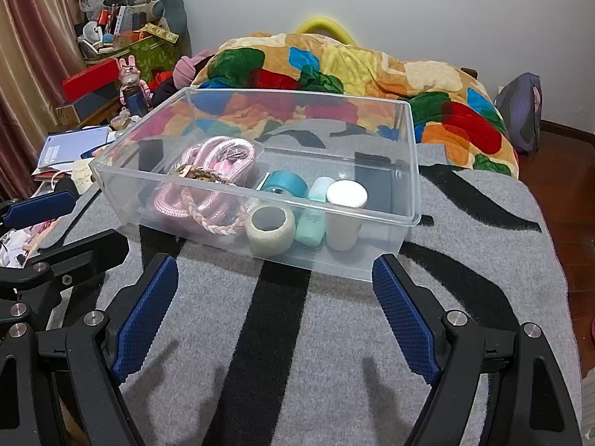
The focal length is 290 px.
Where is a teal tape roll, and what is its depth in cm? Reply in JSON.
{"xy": [285, 184], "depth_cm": 23.4}
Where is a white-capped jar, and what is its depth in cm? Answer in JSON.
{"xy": [343, 221], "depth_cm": 16.3}
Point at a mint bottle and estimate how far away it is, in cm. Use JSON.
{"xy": [314, 222], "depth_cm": 17.1}
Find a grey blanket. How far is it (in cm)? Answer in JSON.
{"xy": [325, 366], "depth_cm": 15.1}
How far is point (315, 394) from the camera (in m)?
0.137
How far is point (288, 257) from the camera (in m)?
0.206
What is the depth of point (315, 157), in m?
0.319
